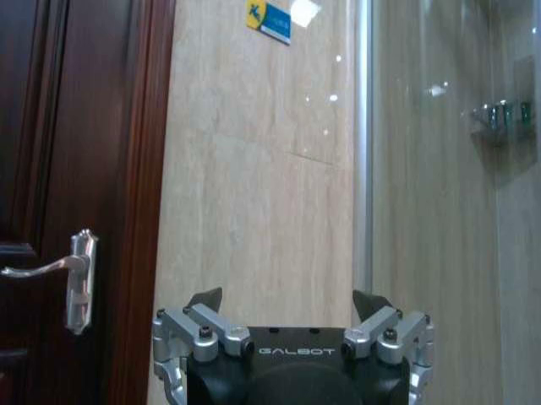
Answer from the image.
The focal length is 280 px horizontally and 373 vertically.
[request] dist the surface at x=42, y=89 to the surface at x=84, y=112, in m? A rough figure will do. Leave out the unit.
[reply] 0.07
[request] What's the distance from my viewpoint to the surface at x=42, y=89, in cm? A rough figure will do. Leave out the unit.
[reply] 50
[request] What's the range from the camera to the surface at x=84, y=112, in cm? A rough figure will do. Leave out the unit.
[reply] 53
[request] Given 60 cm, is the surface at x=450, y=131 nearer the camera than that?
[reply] no
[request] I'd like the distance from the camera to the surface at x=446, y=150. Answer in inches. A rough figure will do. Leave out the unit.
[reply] 40
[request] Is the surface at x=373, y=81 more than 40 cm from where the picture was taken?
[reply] yes
